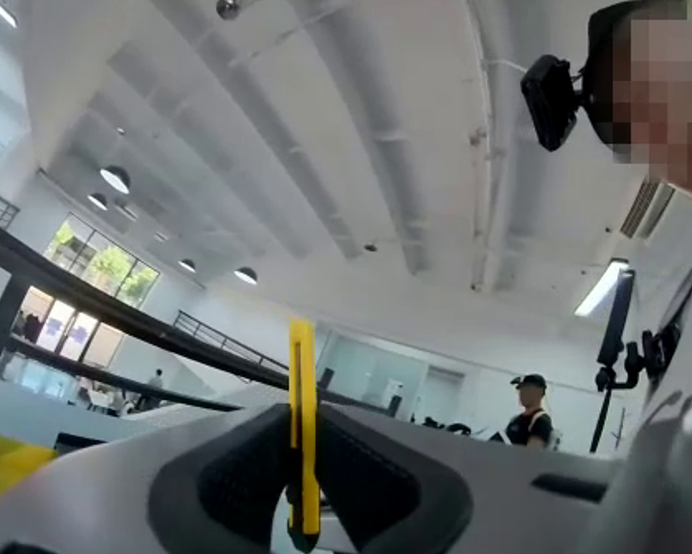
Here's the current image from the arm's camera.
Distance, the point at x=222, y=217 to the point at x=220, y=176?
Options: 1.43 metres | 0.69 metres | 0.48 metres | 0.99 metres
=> 1.43 metres
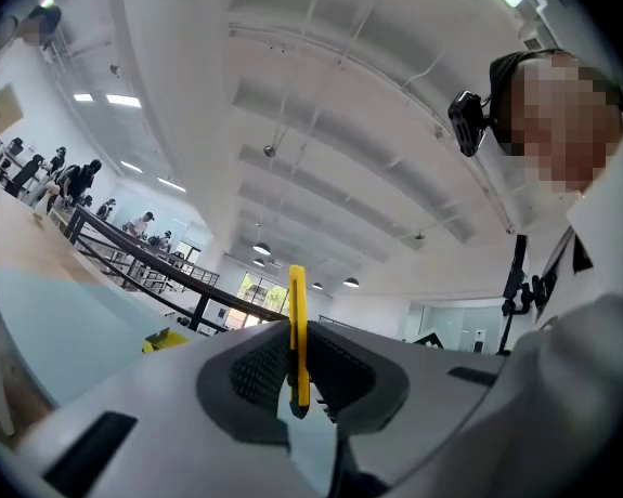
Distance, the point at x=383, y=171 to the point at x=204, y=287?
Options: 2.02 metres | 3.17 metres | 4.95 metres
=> 3.17 metres
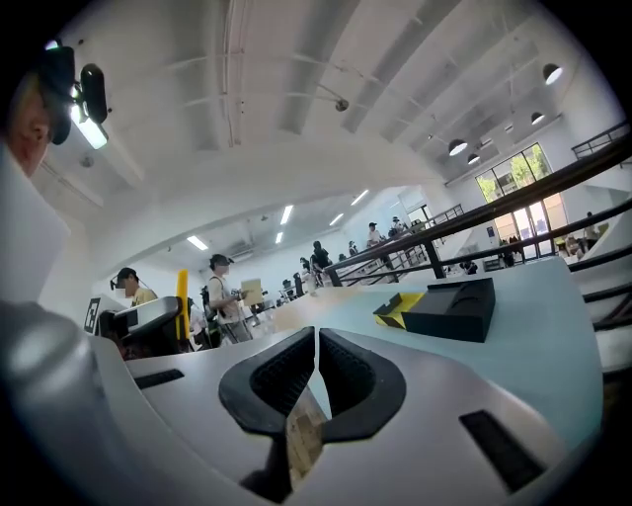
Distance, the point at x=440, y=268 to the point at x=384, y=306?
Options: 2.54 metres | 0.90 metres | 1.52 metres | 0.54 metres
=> 0.54 metres
